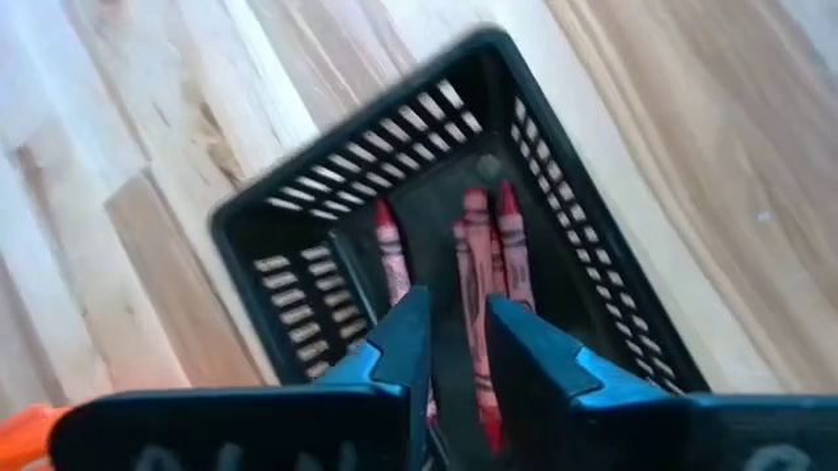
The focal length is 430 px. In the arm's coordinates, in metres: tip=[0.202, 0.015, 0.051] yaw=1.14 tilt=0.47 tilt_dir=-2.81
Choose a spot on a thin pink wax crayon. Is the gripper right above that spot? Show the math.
Thin pink wax crayon: at (385, 224)
Going straight down, the gripper lands at: (503, 281)
Error right in the picture ≈ -0.047 m
Error up in the picture ≈ 0.021 m
Picture right, in the arm's axes = (cos(yaw), sin(yaw)) = (cos(1.14), sin(1.14)) = (0.418, 0.909)
Picture up, in the arm's axes = (-sin(yaw), cos(yaw)) = (-0.909, 0.418)
Move = error right × picture right + error up × picture up = -0.047 × (0.418, 0.909) + 0.021 × (-0.909, 0.418) = (-0.039, -0.034) m
New position = tip + move = (0.202, 0.015) + (-0.039, -0.034) = (0.163, -0.019) m
Distance to move = √((-0.039)² + (-0.034)²) = 0.052 m
Lined up (within 0.02 m)? 0.052 ≥ 0.02, so no
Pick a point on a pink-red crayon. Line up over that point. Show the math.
Pink-red crayon: at (511, 220)
Going straight down, the gripper lands at: (503, 281)
Error right in the picture ≈ 0.003 m
Error up in the picture ≈ 0.023 m
Picture right, in the arm's axes = (cos(yaw), sin(yaw)) = (cos(1.14), sin(1.14)) = (0.418, 0.909)
Picture up, in the arm's axes = (-sin(yaw), cos(yaw)) = (-0.909, 0.418)
Move = error right × picture right + error up × picture up = 0.003 × (0.418, 0.909) + 0.023 × (-0.909, 0.418) = (-0.020, 0.012) m
New position = tip + move = (0.202, 0.015) + (-0.020, 0.012) = (0.182, 0.027) m
Distance to move = √((-0.020)² + 0.012²) = 0.023 m
Lined up to begin with (within 0.02 m)? 0.023 ≥ 0.02, so no
